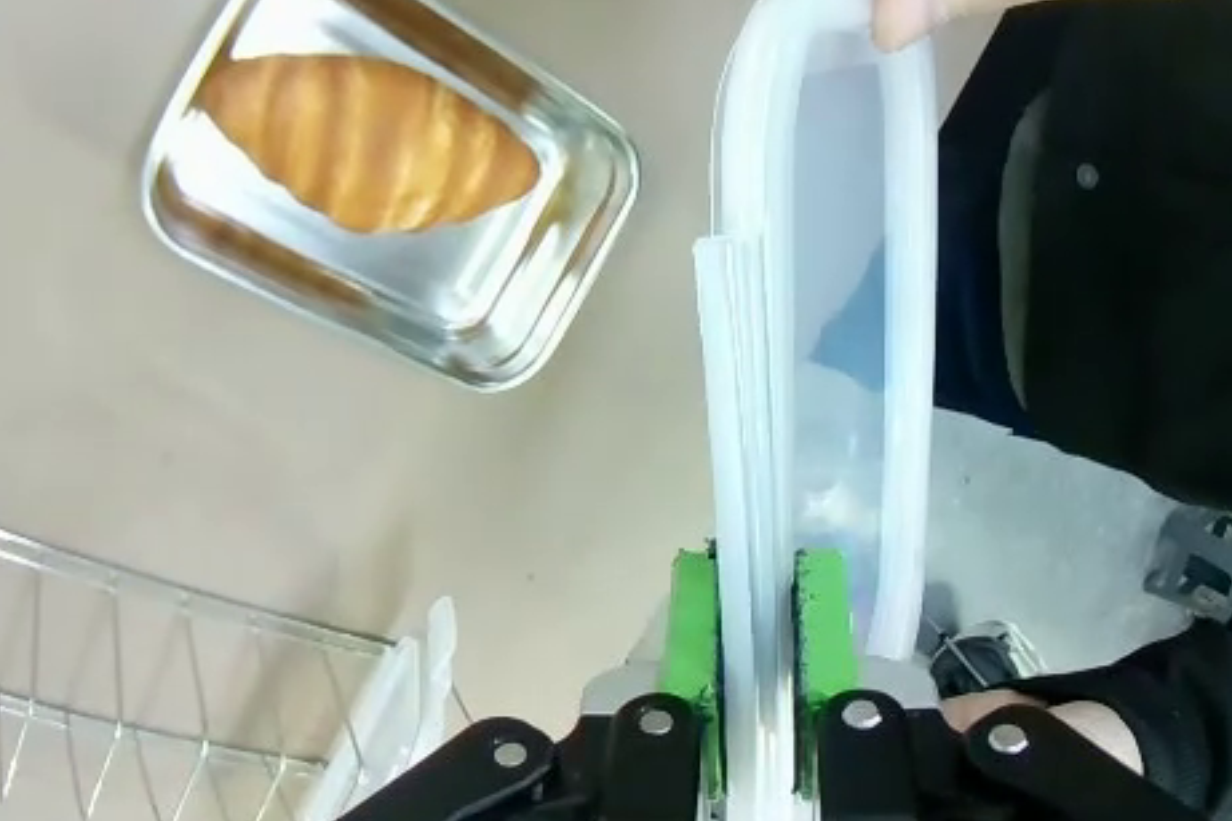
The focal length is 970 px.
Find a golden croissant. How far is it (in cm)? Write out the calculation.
Location: (362, 137)
Opposite edges: (321, 211), (409, 68)
Span in the image = √((409 - 321)² + (211 - 68)²) = 168 px
Real span ≈ 6.6 cm
Distance = focal length · real span / span in the image = 970 · 6.6 / 168 = 38.1 cm
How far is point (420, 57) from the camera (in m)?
0.390
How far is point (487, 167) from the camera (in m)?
0.392
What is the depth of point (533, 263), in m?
0.454
